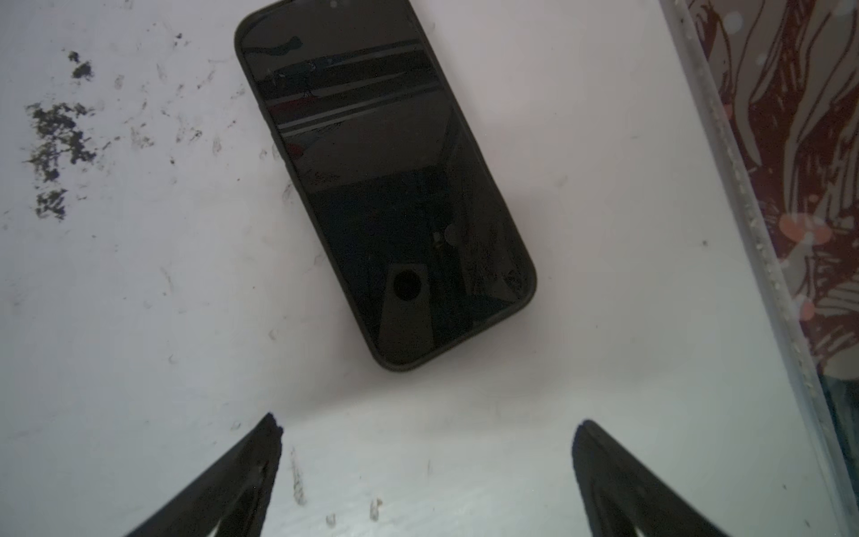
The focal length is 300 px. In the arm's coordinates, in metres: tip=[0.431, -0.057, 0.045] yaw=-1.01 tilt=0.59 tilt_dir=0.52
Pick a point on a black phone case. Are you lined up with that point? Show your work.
Black phone case: at (386, 186)
Going straight down, the gripper lands at: (422, 403)
Gap right in the picture ≈ -0.015 m
Gap up in the picture ≈ 0.084 m
Picture right, in the arm's axes = (cos(yaw), sin(yaw)) = (cos(-1.01), sin(-1.01)) = (0.532, -0.847)
Picture up, in the arm's axes = (-sin(yaw), cos(yaw)) = (0.847, 0.532)
Move = gap right × picture right + gap up × picture up = -0.015 × (0.532, -0.847) + 0.084 × (0.847, 0.532) = (0.063, 0.057) m
Goal = tip + move = (0.431, -0.057) + (0.063, 0.057) = (0.494, 0.000) m
Length of the move = √(0.063² + 0.057²) = 0.085 m
Lined up (within 0.02 m)? 0.085 ≥ 0.02, so no
